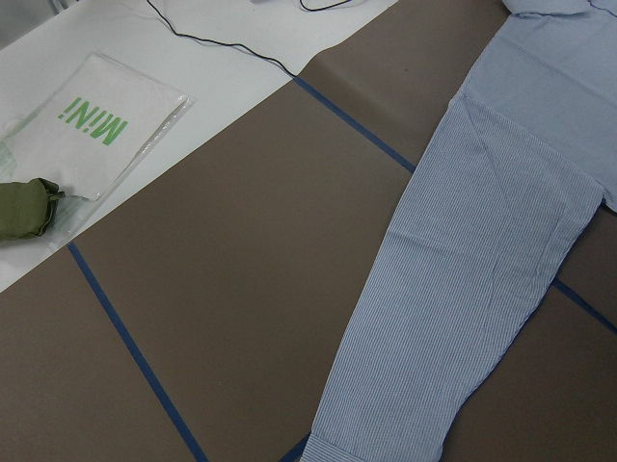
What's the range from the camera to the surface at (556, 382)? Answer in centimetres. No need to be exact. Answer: 43 cm.
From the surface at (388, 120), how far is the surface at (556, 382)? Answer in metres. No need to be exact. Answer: Close to 0.37 m.
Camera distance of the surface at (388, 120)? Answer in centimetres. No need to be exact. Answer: About 61 cm.
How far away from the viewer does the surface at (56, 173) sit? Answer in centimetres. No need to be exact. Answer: I'd estimate 81 cm.
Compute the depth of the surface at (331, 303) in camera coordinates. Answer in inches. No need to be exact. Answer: Maybe 20 in.
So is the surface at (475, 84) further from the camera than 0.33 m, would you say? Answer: Yes
